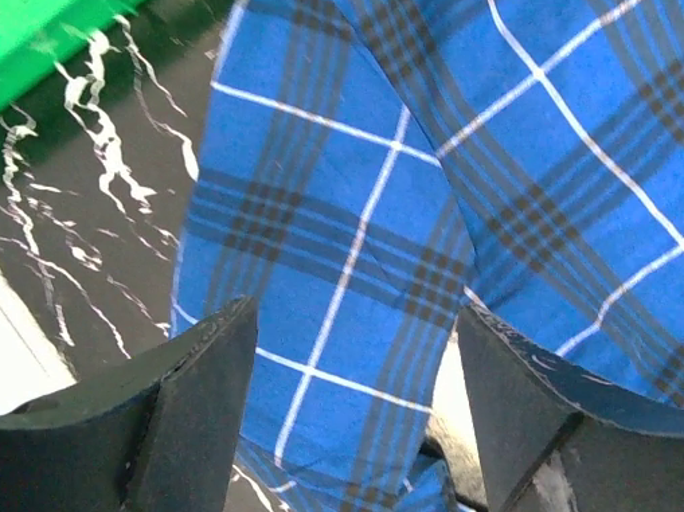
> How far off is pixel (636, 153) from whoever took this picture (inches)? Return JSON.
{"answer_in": 10.8}
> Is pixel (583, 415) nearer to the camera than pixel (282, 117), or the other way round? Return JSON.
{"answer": "pixel (583, 415)"}
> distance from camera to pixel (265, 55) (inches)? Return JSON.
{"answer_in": 11.0}
